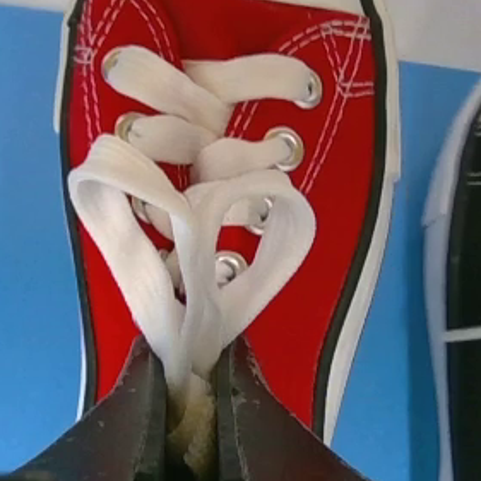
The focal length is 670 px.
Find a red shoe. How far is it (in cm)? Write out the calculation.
Location: (226, 95)
Opposite edges: (63, 156), (398, 148)
Size in the image = √((398 - 63)² + (156 - 148)²) = 335 px
Physical size ≈ 7.7 cm
Depth = focal length × physical size / size in the image = 670 × 7.7 / 335 = 15.4 cm
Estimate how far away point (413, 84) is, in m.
0.27
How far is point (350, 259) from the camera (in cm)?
14.6
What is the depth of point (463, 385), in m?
0.19
